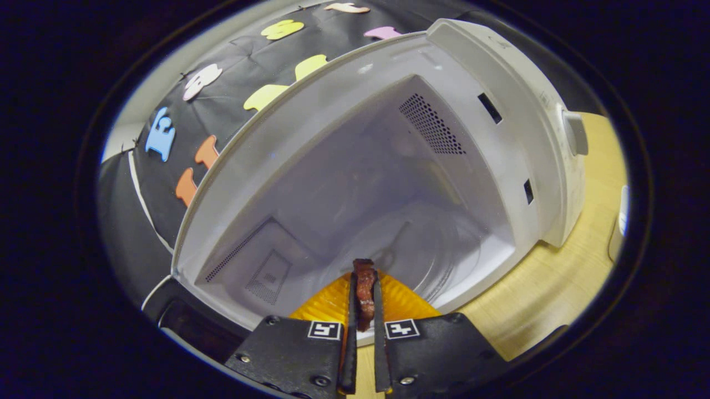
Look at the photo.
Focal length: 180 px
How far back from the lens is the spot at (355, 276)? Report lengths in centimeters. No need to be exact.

12 cm

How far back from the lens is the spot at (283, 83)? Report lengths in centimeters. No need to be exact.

44 cm

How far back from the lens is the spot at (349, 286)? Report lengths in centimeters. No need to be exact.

11 cm

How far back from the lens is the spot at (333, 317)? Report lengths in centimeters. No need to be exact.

7 cm

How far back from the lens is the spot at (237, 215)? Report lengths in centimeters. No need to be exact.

8 cm

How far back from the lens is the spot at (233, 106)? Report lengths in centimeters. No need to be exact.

43 cm

